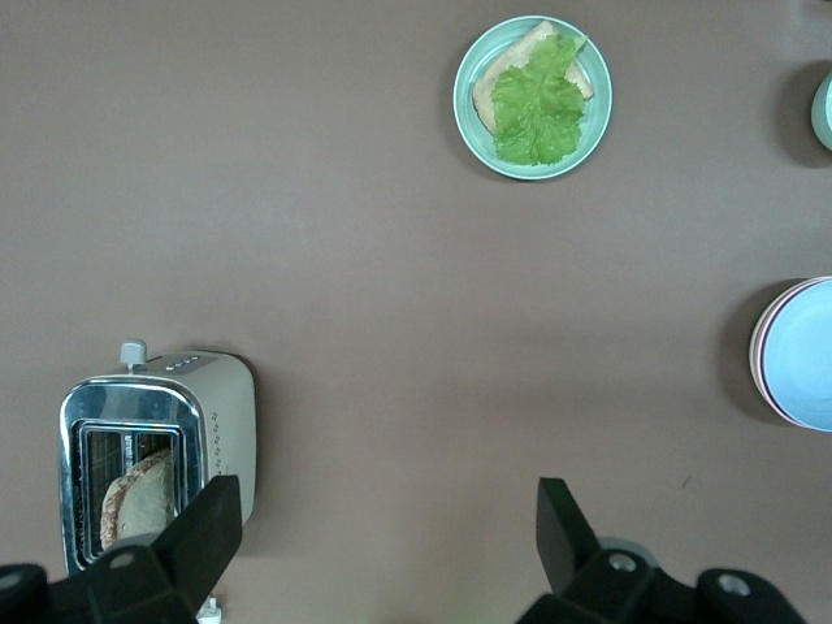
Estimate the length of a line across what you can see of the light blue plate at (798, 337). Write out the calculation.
Actual size ≈ 16.4 cm
Edges: (796, 295), (796, 421)
Size in the image = 421 − 295 = 126 px
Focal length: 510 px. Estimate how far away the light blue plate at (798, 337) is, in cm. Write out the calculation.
Depth = focal length × actual size ÷ size in the image = 510 × 16.4 ÷ 126 = 66.4 cm
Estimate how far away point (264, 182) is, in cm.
66.2
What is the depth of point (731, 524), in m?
0.708
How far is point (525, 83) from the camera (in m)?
0.612
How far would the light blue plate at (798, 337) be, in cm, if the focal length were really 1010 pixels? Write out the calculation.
Depth = focal length × actual size ÷ size in the image = 1010 × 16.4 ÷ 126 = 131.5 cm
